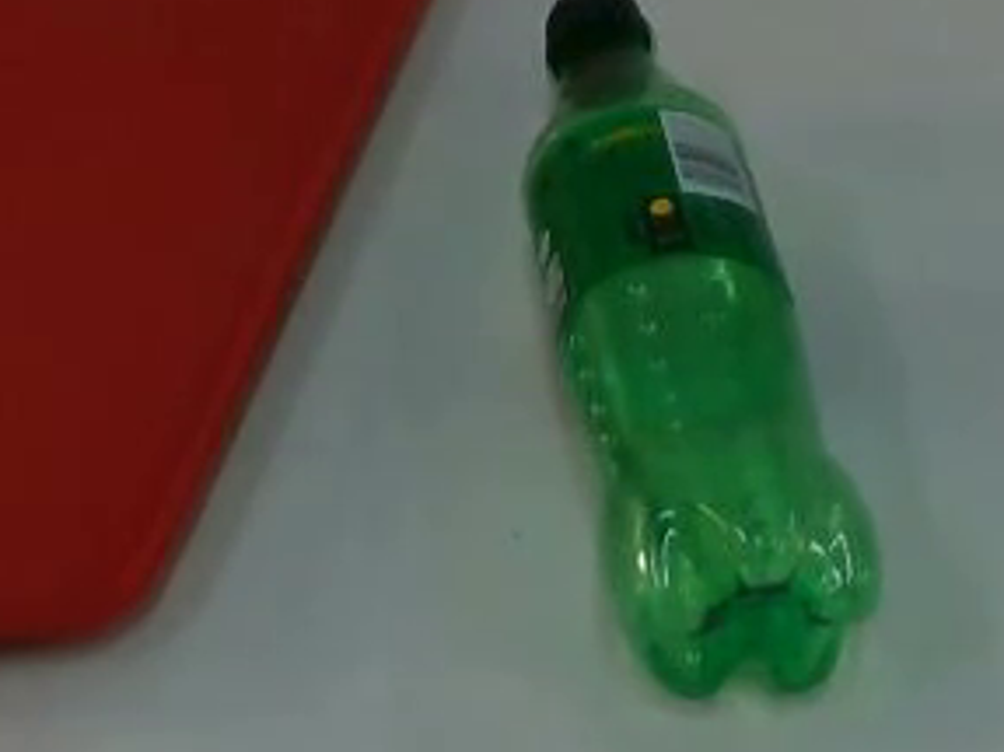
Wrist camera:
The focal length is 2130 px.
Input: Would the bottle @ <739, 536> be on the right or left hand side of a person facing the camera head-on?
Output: Left.
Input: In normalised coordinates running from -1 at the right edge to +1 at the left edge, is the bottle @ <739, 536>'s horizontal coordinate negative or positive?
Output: Negative.
